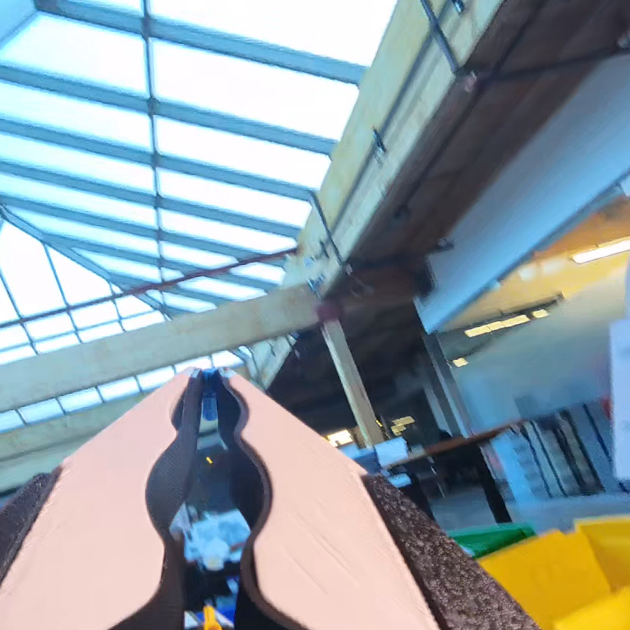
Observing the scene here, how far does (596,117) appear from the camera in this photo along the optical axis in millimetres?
4696

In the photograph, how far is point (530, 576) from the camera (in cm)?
57.1

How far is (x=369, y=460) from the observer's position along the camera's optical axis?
4.033m

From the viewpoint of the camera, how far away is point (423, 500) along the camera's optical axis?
416.0 cm

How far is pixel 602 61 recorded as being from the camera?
458.8 cm

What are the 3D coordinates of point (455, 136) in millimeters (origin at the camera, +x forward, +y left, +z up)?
(5126, -1088, 1383)

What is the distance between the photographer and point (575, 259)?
5.238m

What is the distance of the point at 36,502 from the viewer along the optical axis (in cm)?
7.5

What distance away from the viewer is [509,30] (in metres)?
4.126

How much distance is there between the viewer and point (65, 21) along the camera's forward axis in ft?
15.067
